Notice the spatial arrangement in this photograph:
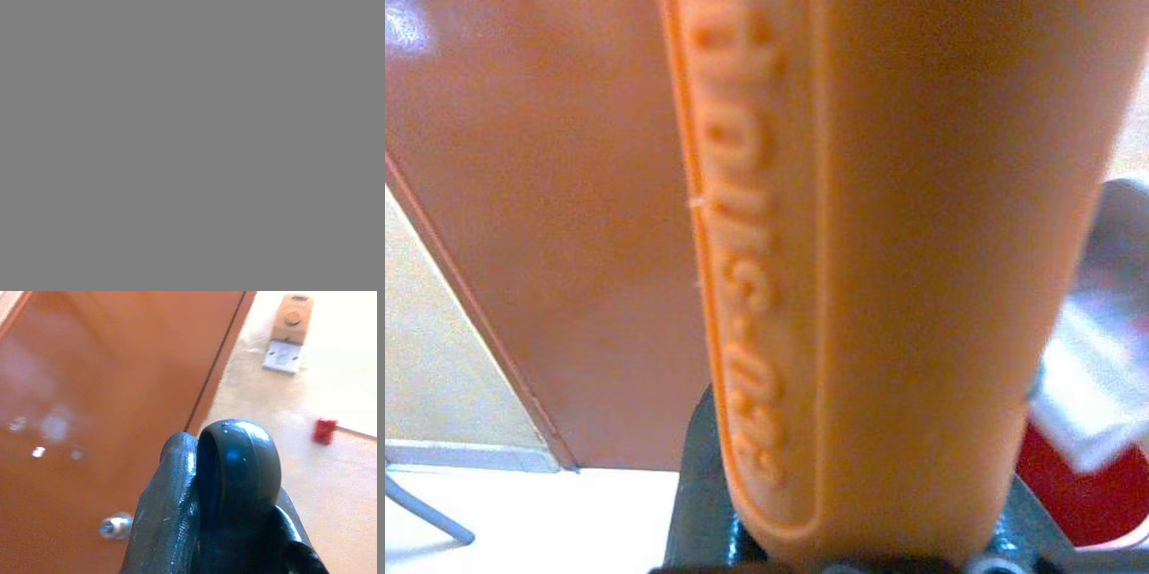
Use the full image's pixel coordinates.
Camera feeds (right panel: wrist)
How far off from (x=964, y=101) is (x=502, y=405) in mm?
1138

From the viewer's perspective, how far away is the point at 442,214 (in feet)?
2.457

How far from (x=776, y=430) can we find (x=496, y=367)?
1.031 metres

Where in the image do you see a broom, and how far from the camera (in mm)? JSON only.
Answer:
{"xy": [862, 264], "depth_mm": 50}

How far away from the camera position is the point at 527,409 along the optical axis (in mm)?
966

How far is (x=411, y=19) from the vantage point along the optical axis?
22.99 inches

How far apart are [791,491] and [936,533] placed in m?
0.020

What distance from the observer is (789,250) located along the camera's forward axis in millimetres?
52

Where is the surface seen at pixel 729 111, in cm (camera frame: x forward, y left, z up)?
(5.0, 0.5, 1.8)

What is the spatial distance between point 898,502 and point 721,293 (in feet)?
0.115

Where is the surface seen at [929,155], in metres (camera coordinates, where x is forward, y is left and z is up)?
(0.044, -0.014, 0.012)

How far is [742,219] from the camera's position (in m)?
0.054

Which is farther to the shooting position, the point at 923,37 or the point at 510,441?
the point at 510,441

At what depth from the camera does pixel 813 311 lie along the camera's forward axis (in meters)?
0.053

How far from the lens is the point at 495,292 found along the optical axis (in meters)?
0.820

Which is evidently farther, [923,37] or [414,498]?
[414,498]

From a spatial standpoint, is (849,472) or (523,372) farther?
(523,372)

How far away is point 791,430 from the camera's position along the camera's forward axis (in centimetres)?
6.1
